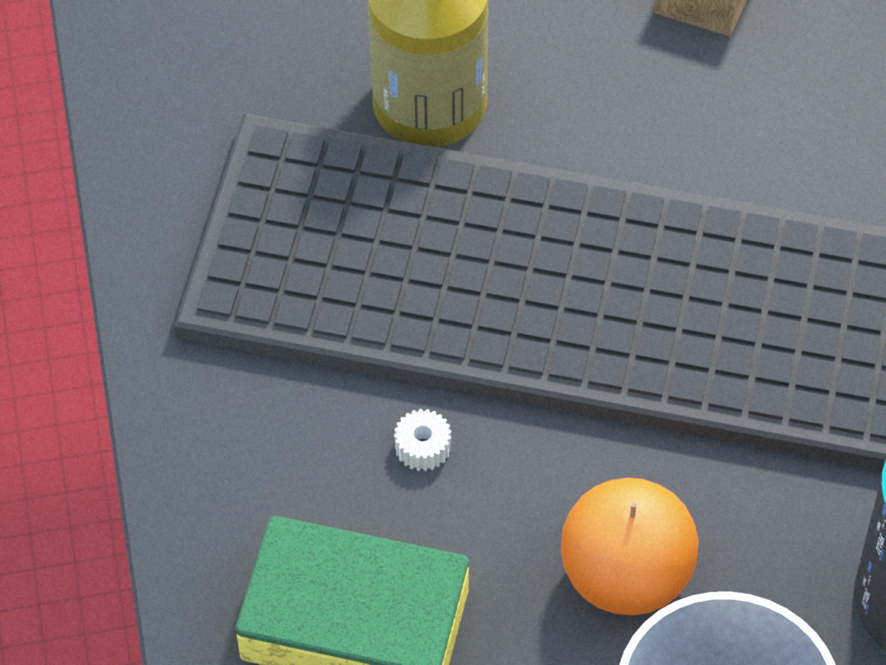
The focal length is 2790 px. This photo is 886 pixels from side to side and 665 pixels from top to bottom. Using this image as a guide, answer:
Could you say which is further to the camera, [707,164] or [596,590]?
[707,164]

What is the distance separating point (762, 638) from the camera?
1161 mm

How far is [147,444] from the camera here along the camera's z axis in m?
1.310

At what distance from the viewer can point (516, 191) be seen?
4.480 ft

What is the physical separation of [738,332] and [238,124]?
0.280 m

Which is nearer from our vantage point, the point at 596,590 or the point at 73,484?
the point at 596,590

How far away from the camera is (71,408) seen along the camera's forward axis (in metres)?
2.422

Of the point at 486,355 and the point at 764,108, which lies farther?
the point at 764,108

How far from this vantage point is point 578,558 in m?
1.228

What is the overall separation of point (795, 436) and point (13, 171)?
139.8cm

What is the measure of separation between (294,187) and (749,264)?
0.740 ft

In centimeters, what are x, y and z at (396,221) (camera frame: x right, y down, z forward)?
(-2.3, -5.4, 135.7)

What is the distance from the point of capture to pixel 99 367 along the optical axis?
2.445 meters

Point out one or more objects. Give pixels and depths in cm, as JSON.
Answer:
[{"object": "gear", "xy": [422, 430], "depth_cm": 130.4}]

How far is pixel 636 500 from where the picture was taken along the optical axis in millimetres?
1228

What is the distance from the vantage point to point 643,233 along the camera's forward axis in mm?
1352

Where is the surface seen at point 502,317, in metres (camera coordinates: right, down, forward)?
(0.028, -0.007, 1.326)

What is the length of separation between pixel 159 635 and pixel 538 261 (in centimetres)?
25.9
